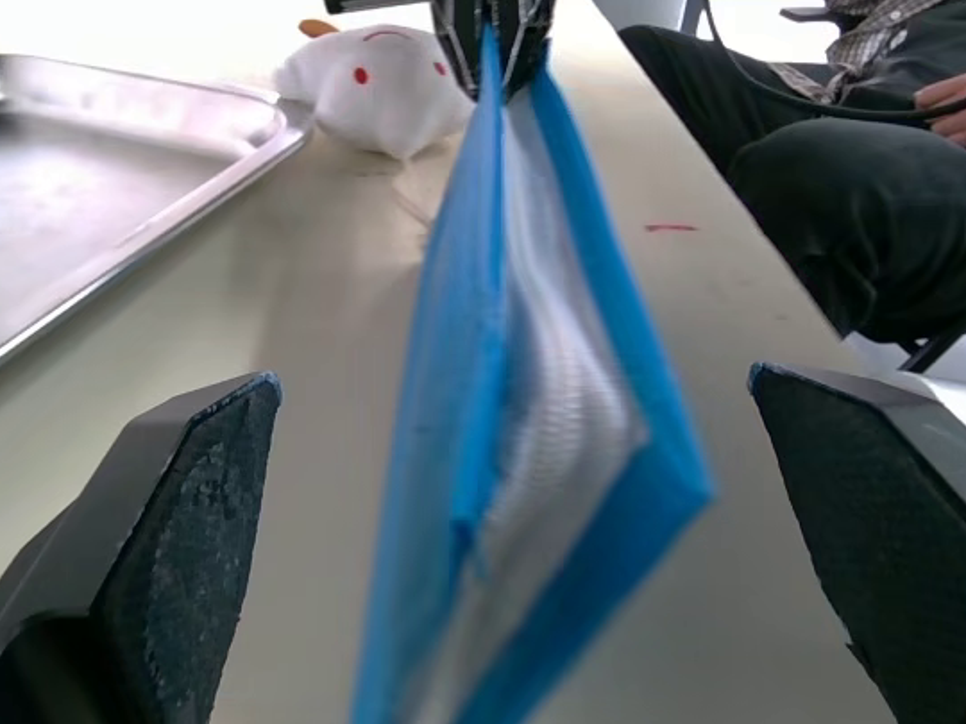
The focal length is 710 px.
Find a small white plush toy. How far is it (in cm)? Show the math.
Pixel: (380, 86)
Endpoints: (357, 147), (391, 26)
Span in pixels = sqrt((391 - 357)^2 + (147 - 26)^2) = 126 px
Actual span: about 5.2 cm
Distance from the camera = focal length * actual span / span in pixels = 710 * 5.2 / 126 = 29.3 cm
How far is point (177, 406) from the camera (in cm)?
8.2
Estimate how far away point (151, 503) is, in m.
0.063
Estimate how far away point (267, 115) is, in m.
0.301
